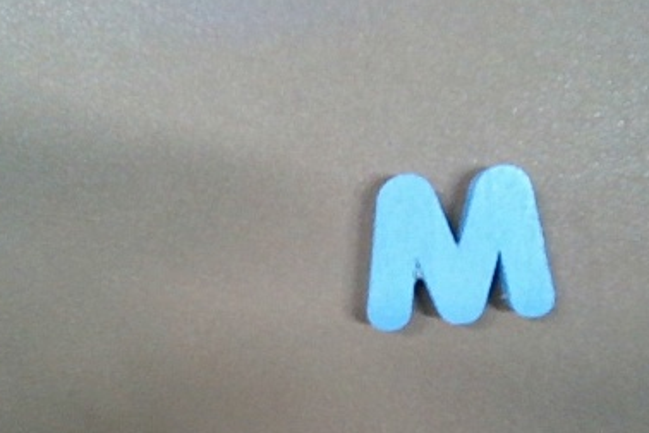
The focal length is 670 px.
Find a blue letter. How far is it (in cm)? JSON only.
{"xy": [418, 248], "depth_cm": 13.3}
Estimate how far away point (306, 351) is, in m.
0.145
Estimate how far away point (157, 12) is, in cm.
13.1
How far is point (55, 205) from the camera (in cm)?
13.9
